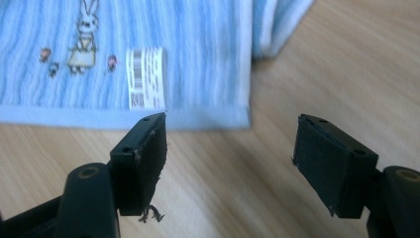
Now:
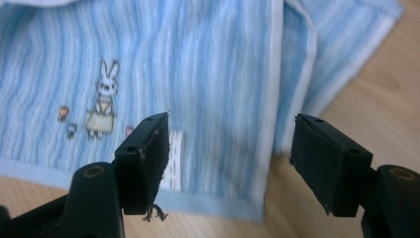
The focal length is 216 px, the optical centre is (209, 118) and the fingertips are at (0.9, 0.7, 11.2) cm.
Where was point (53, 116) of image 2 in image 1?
[35, 58]
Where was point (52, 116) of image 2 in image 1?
[33, 58]
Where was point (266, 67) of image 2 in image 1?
out of view
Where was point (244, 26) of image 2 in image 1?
out of view
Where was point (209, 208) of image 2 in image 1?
[195, 122]
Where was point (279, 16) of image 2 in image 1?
out of view
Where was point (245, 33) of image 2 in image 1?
out of view
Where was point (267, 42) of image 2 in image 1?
out of view
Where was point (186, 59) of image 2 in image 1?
out of view
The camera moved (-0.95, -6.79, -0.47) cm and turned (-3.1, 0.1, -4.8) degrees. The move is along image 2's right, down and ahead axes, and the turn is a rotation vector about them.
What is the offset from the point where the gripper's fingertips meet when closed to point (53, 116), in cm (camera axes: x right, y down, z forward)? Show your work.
Same point in image 1: (35, 58)
Lens distortion: small
Corrected for the turn = (35, 58) rotated by (3.1, -0.1, 4.8) degrees = (37, 30)
Parallax in y = 30 - 116 = -86 px
Pixels from centre = 30 - 118 = -88 px
Depth = (focal length * move down - pixels from centre * move ahead) / parallax = (216 * (-6.79) - (-88) * (-0.47)) / (-86) = (-1466.64 - 41.36) / (-86) = -1508 / (-86) = 17.5 cm
Right of the camera = (x - centre x) * depth / focal length = (53 - 209) * 17.5 / 216 = -12.6 cm
Down from the camera = (y - centre y) * depth / focal length = (116 - 118) * 17.5 / 216 = -0.2 cm
From the fingertips = (right, down, depth) - fingertips = (-12.6, -0.2, 17.5) - (0.9, 0.7, 11.2) = (-13.5, -0.9, 6.3) cm
Is that point where the fingertips would close? no
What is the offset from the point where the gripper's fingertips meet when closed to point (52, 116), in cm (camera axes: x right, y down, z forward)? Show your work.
Same point in image 1: (33, 58)
Lens distortion: small
Corrected for the turn = (33, 58) rotated by (3.1, -0.1, 4.8) degrees = (35, 30)
Parallax in y = 30 - 116 = -86 px
Pixels from centre = 30 - 118 = -88 px
Depth = (focal length * move down - pixels from centre * move ahead) / parallax = (216 * (-6.79) - (-88) * (-0.47)) / (-86) = (-1466.64 - 41.36) / (-86) = -1508 / (-86) = 17.5 cm
Right of the camera ~ -12.9 cm
Down from the camera ~ -0.2 cm
From the fingertips = (right, down, depth) - fingertips = (-12.9, -0.2, 17.5) - (0.9, 0.7, 11.2) = (-13.8, -0.9, 6.3) cm
Is that point where the fingertips would close? no
